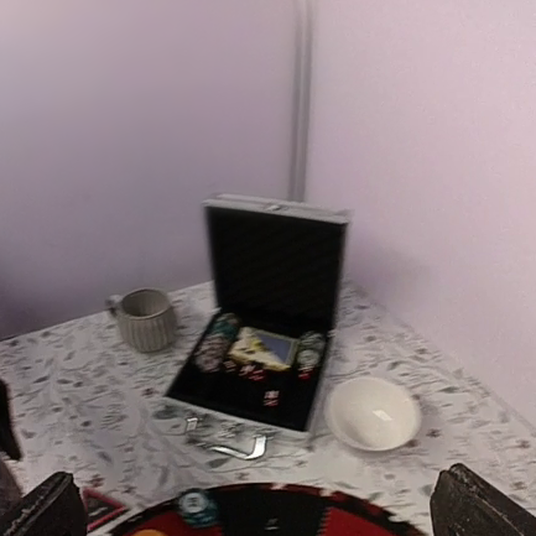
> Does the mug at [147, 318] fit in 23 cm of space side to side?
yes
